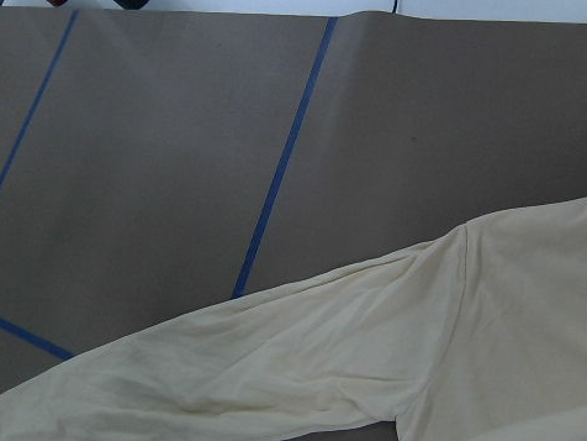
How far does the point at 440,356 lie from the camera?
417 millimetres

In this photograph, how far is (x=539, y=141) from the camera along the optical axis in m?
0.428

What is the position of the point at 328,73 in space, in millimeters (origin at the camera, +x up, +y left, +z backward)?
(141, -34, -544)

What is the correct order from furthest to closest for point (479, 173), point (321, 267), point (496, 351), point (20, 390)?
1. point (20, 390)
2. point (321, 267)
3. point (479, 173)
4. point (496, 351)

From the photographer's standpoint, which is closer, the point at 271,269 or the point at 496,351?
the point at 496,351

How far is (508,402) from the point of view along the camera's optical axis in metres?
0.386

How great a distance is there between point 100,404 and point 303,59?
1.257 feet

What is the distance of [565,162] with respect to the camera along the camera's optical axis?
1.358 ft

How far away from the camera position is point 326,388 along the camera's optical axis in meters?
0.452

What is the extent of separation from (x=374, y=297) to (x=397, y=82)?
0.194 m

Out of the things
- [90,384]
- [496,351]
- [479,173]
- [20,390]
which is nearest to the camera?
[496,351]

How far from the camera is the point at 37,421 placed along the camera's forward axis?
0.580 m

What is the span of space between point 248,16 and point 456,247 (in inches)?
13.82

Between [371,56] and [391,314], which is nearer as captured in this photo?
[391,314]

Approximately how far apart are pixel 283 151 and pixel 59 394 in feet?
1.065

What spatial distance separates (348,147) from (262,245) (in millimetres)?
118

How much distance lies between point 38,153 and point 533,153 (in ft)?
1.894

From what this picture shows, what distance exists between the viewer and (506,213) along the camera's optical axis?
423mm

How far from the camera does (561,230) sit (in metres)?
0.401

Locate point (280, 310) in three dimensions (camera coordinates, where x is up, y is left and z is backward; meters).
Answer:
(-0.077, 0.011, -0.491)

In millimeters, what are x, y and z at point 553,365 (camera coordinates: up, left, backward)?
(-99, -177, -379)

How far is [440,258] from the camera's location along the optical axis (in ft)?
1.438
